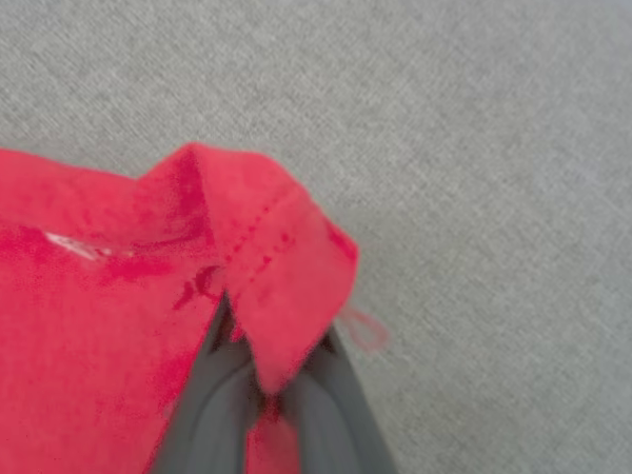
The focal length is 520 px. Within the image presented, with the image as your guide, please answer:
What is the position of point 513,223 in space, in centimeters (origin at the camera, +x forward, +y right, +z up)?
(21.9, 7.9, 0.5)

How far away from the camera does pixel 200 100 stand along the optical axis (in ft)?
0.634

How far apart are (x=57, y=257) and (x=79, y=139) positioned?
0.045 m

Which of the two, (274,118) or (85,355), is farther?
(274,118)

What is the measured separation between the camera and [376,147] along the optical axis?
0.208 m

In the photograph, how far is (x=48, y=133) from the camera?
0.586 feet

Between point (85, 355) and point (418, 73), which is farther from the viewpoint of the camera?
point (418, 73)

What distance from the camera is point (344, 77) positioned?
21.0 cm

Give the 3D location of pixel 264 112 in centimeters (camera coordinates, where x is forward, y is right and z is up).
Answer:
(19.9, -2.0, 4.8)

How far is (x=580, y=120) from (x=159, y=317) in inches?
7.77

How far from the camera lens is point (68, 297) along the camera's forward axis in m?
0.165

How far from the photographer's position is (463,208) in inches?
8.41

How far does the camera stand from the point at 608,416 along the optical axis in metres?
0.217

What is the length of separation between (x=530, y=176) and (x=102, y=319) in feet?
0.584

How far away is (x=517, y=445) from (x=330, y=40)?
0.175 metres

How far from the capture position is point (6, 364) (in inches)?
6.26

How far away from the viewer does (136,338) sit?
0.544ft

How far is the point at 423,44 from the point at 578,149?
81 millimetres

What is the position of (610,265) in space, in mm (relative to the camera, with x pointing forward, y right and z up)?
(228, 122, -12)

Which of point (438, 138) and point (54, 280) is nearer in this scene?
point (54, 280)

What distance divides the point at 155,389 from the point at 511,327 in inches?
5.42
